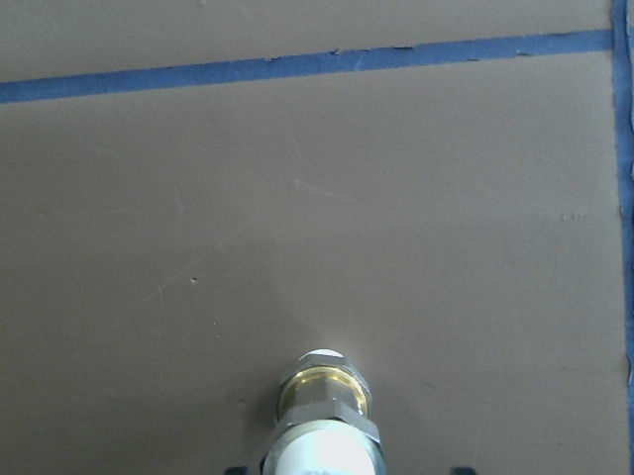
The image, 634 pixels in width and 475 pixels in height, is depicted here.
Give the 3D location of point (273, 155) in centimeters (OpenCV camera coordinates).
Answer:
(-2.1, -4.0, 22.0)

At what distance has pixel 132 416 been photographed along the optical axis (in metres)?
0.227

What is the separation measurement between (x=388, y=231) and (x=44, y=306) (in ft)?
0.563

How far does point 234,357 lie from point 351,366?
0.188 ft

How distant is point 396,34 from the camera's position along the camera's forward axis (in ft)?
0.712

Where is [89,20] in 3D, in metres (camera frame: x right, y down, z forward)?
(-0.107, -0.103, 0.215)

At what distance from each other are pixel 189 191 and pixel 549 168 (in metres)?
0.173

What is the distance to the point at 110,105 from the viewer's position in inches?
8.59

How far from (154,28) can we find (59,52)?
0.046 metres

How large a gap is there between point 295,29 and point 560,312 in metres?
0.187

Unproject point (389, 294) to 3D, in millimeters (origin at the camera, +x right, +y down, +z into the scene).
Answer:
(35, 26, 225)

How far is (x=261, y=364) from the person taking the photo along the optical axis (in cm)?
22.6

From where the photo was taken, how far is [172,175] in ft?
0.723

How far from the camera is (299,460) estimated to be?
14.3 cm

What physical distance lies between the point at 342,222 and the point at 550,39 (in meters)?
0.131

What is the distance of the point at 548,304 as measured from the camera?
22.6 centimetres

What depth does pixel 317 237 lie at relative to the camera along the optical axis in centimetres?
22.3

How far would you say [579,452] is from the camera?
0.230 m
